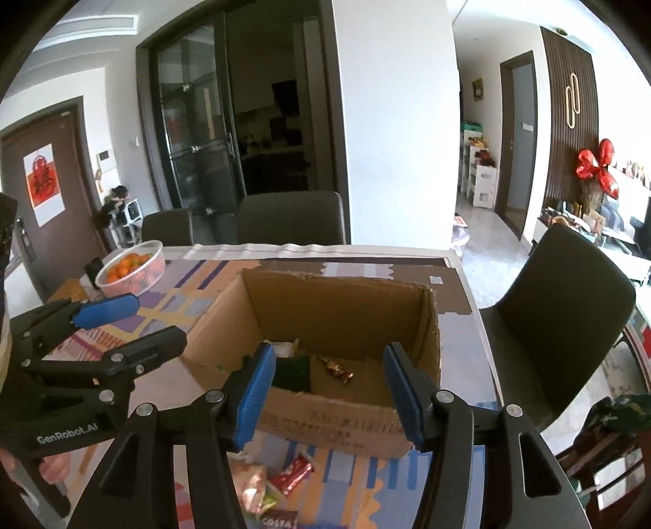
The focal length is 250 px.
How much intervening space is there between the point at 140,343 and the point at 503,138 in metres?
3.65

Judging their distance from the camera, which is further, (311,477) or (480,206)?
(480,206)

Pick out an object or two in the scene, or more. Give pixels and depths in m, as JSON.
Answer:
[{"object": "red wrapper", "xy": [291, 474], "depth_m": 0.212}, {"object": "dark green packet", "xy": [291, 372], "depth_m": 0.300}, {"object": "gold-wrapped candy", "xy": [337, 369], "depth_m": 0.332}, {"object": "open cardboard box", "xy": [342, 309], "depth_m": 0.301}]

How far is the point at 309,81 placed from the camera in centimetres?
115.1

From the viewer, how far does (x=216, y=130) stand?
4.444 feet

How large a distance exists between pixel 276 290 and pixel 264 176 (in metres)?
3.43

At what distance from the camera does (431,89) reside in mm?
893

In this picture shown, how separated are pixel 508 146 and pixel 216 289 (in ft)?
11.64

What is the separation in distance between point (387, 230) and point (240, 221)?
2.859 ft

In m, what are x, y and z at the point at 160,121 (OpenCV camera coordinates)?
(-1.305, -1.227, 1.322)

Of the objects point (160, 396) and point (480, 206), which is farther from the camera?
point (480, 206)

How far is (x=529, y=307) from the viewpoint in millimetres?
541

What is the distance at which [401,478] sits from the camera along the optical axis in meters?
0.21

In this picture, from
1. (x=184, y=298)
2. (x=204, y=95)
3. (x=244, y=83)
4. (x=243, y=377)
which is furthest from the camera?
(x=244, y=83)

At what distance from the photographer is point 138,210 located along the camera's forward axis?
1.70 metres

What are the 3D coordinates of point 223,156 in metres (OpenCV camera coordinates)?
(-0.732, -0.850, 1.469)

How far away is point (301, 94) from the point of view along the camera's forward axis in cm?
125.6

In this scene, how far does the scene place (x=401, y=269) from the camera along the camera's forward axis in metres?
0.56
